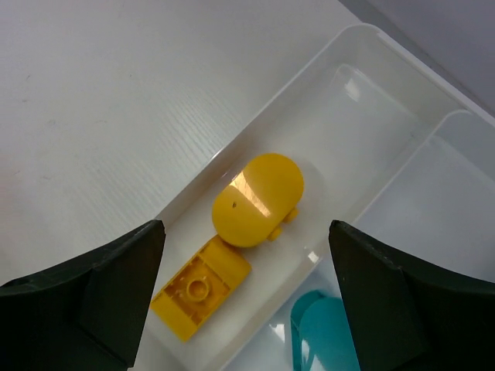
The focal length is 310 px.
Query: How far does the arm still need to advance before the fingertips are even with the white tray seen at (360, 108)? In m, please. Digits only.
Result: 0.110
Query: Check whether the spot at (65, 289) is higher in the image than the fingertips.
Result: no
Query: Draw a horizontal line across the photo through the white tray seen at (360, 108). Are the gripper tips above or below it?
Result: below
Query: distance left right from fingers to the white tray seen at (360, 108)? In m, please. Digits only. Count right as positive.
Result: 0.085
